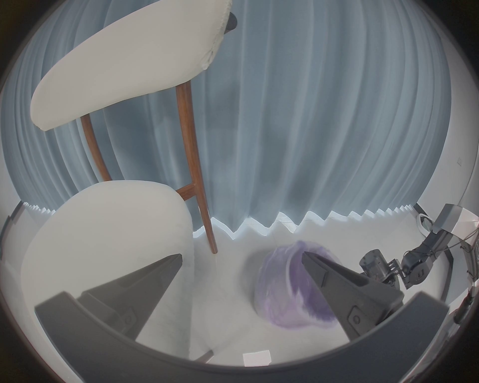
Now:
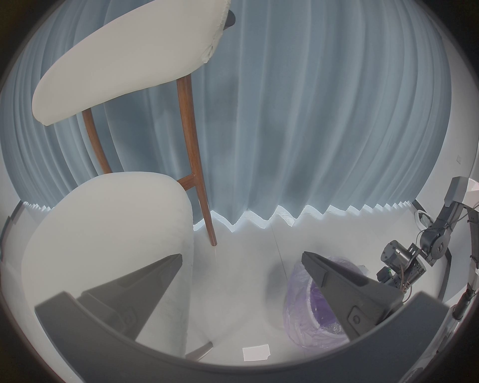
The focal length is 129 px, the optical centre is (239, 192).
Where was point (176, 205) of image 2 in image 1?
[175, 218]
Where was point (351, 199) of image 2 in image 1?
[352, 204]
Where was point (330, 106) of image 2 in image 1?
[332, 112]
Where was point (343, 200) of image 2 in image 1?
[345, 205]
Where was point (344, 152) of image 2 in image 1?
[346, 158]
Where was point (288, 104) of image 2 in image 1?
[290, 111]
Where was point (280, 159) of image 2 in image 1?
[281, 167]
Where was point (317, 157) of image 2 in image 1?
[319, 163]
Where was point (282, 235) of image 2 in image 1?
[284, 242]
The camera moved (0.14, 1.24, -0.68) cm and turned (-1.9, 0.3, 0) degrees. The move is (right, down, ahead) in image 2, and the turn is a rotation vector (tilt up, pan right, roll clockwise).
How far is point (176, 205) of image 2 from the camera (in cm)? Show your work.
In image 1: (175, 218)
Lens distortion: small
Corrected for the turn = (175, 218) rotated by (1.9, -0.3, 0) degrees = (175, 214)
Shift in y = 214 - 205 = 9 px, too small to triangulate
Estimated depth ≈ 18.1 cm
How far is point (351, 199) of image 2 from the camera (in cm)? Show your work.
In image 1: (352, 204)
Lens distortion: too large to triangulate
Estimated depth ≈ 72.8 cm
